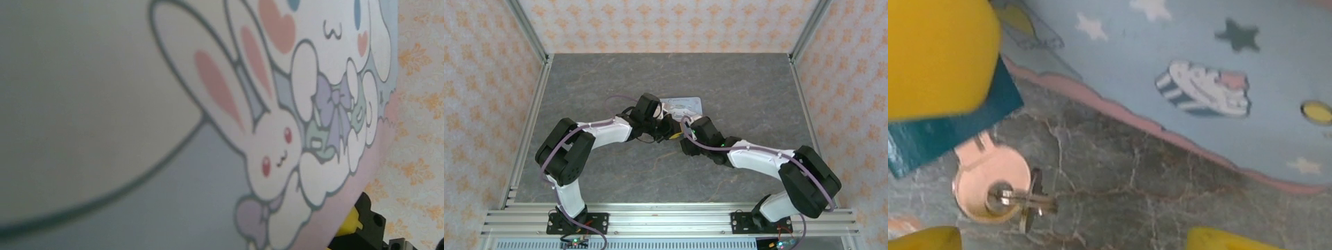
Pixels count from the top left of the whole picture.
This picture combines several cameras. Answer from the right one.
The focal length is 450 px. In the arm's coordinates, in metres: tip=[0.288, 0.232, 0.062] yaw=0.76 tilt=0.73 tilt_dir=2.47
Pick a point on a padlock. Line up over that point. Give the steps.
Padlock: pixel (943, 127)
Spot straight below the gripper: (1091, 234)
Offset right in the image ≈ -0.017 m
Offset up in the image ≈ 0.020 m
Image right, in the arm's axes = (cos(yaw), sin(yaw)) = (cos(0.76), sin(0.76)) = (0.725, 0.689)
Image up, in the arm's axes = (-sin(yaw), cos(yaw)) = (-0.689, 0.725)
Move = offset right × image right + offset up × image up = -0.017 × (0.725, 0.689) + 0.020 × (-0.689, 0.725) = (-0.026, 0.003) m
Goal = tip + move = (0.288, 0.232) + (-0.026, 0.003) = (0.262, 0.235) m
Distance to move = √((-0.026)² + 0.003²) = 0.026 m
Lined up before moving (within 0.02 m)? 0.026 ≥ 0.02, so no
